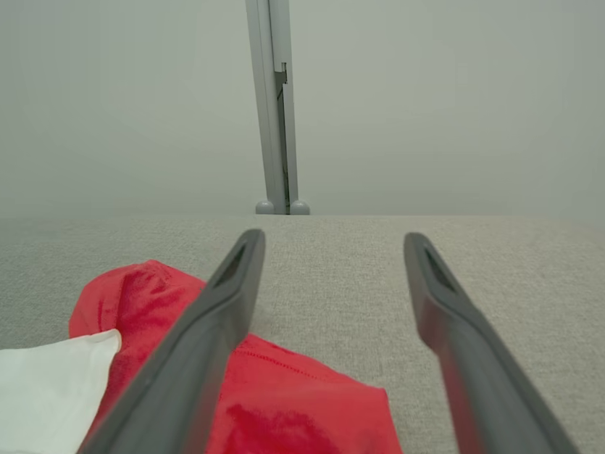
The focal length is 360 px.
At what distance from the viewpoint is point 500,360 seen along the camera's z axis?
6.4 centimetres

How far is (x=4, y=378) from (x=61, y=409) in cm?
5.0

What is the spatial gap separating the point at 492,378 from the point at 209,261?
0.292 metres

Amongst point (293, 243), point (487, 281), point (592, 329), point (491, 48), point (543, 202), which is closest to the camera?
point (592, 329)

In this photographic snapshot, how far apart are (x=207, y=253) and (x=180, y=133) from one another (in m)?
0.404

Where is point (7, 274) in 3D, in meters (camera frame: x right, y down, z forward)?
(-0.258, 0.042, 0.327)

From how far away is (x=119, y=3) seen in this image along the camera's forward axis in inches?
22.61

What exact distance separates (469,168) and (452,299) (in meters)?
0.633

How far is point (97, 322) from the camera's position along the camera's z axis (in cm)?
22.9

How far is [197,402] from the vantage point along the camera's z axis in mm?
65

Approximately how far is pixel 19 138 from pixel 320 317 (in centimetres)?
75.5

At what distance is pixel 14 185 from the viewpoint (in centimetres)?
76.7

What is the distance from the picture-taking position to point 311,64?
583mm

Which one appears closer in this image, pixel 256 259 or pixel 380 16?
pixel 256 259

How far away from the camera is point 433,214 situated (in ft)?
2.257

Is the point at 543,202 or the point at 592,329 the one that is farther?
the point at 543,202

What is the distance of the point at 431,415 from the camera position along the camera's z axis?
0.187 m

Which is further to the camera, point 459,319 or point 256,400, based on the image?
point 256,400

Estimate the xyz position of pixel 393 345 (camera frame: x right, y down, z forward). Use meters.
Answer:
(0.061, 0.079, 0.232)

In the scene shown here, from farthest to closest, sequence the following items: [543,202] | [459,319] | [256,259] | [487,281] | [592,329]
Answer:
[543,202], [487,281], [592,329], [256,259], [459,319]

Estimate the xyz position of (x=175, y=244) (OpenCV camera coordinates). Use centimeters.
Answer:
(-12.4, 1.7, 36.0)

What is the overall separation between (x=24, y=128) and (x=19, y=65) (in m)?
0.118

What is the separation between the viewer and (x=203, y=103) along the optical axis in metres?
0.636
